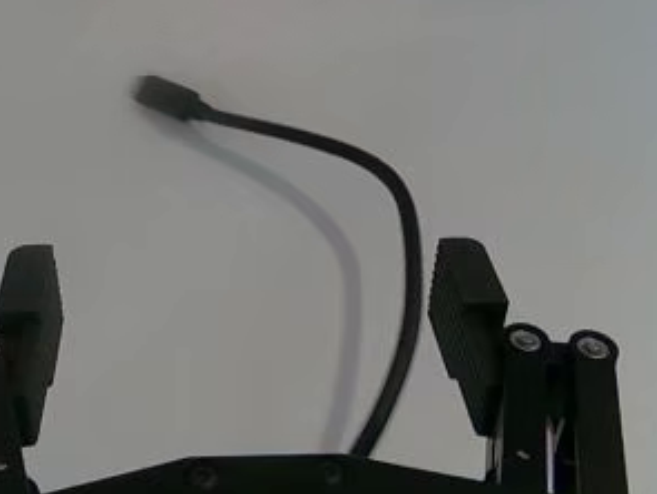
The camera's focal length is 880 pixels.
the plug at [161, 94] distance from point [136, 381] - 0.135 metres
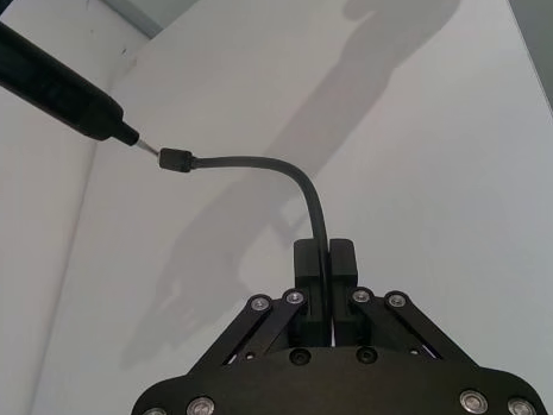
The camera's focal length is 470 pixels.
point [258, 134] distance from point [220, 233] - 0.107 metres
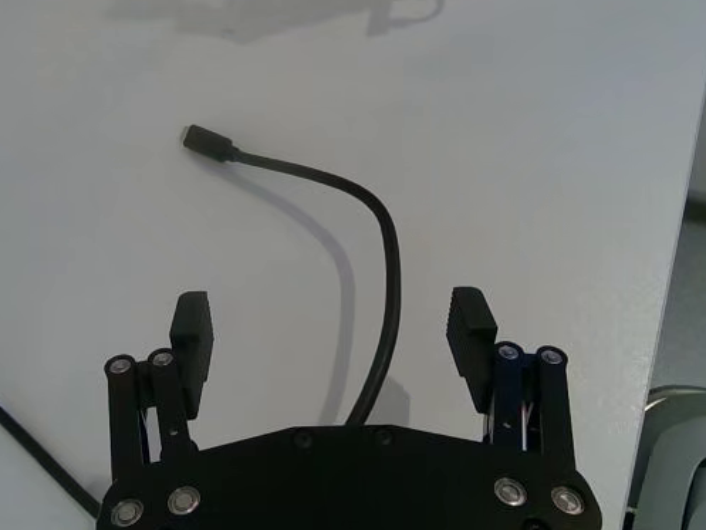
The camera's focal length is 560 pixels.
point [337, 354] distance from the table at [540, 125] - 0.163 metres
